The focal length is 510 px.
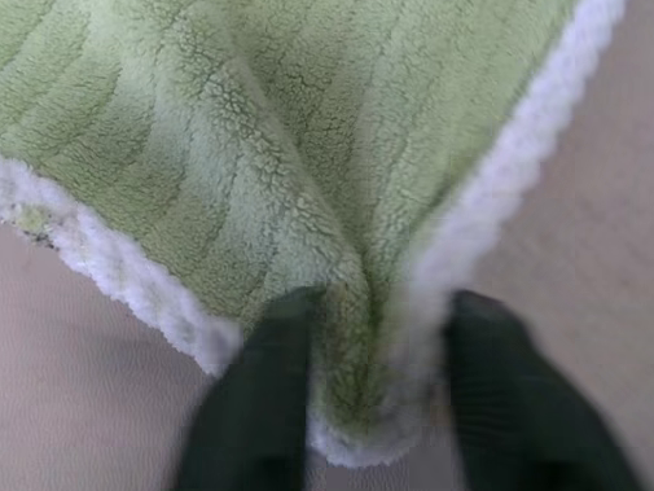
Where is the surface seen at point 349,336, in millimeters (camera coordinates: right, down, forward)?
(4, 17, 93)

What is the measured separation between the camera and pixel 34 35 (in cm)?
12.1

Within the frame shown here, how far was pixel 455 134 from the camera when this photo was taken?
10.7cm

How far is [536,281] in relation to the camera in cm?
11.8

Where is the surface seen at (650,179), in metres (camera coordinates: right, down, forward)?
(0.082, -0.017, 0.129)

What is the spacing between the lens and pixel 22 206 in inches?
4.50

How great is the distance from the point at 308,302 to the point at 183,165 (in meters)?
0.045

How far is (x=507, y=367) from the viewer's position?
0.237ft

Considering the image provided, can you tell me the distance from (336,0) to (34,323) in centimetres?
10.5

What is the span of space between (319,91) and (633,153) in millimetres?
81

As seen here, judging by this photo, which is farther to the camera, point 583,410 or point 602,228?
point 602,228

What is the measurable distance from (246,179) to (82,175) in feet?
0.125

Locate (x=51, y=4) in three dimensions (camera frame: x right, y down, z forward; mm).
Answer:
(-65, -57, 121)

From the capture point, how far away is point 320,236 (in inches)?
3.89

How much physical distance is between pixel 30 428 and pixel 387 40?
0.396 feet

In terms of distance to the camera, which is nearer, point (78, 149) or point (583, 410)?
point (583, 410)

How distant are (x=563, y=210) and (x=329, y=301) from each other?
0.065 meters

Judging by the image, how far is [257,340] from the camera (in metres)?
0.077

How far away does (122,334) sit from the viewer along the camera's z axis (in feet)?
0.380

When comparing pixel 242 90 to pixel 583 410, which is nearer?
pixel 583 410

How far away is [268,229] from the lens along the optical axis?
0.335 ft
